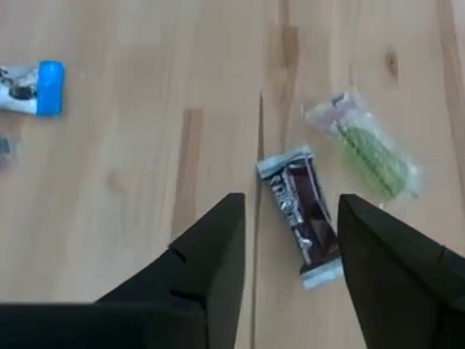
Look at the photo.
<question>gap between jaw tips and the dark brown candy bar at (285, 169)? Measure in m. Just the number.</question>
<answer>0.121</answer>
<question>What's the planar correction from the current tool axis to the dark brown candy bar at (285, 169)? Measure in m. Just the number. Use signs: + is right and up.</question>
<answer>(0.002, -0.037)</answer>
